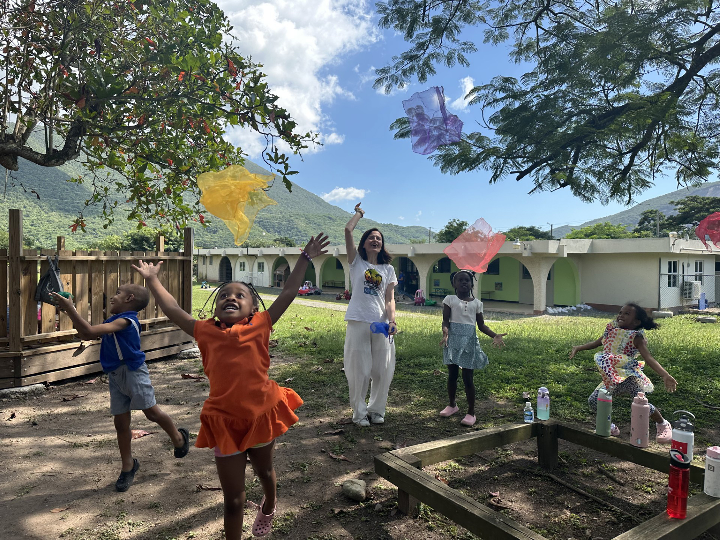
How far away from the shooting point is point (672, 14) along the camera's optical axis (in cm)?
579

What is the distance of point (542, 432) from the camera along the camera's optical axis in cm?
366

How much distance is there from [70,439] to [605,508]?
186 inches

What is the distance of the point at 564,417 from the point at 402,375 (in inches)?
98.7

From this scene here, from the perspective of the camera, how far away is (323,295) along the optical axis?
28.3 meters

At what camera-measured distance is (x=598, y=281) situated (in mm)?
20734

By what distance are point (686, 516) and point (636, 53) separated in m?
5.65

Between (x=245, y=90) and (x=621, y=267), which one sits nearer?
(x=245, y=90)

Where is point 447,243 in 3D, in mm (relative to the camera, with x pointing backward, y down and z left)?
(-22094, -1330, -4450)

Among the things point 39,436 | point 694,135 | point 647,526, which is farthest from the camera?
point 694,135

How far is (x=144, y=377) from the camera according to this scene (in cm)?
341

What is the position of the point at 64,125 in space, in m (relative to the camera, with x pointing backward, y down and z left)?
(-6.05, -2.02, 4.13)

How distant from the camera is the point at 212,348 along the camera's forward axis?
237 centimetres

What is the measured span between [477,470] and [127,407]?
288 centimetres

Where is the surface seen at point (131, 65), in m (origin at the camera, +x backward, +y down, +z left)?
(-5.66, -2.67, 3.00)

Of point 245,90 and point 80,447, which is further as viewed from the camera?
point 245,90

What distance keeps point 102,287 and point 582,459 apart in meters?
6.80

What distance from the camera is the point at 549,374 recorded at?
6.97 m

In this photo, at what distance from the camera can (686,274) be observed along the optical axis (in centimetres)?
1967

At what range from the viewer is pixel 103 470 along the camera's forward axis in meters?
3.56

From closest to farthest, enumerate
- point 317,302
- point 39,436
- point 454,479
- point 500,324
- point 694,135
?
point 454,479
point 39,436
point 694,135
point 500,324
point 317,302

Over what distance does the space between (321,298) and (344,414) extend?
21286mm
